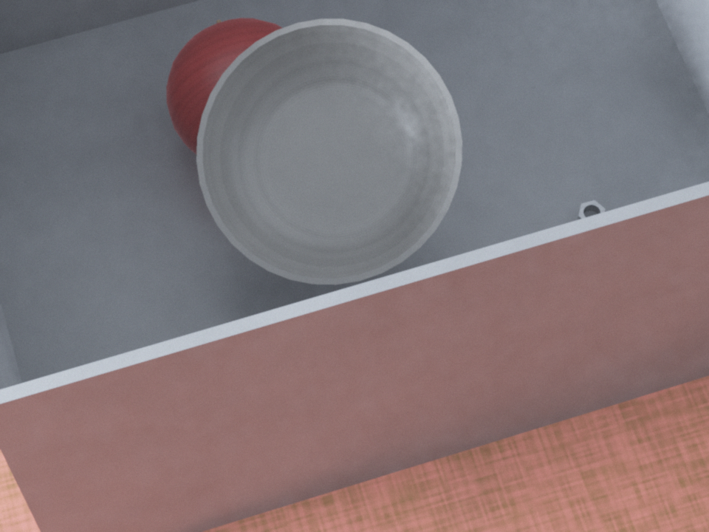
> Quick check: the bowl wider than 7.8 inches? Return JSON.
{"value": false}
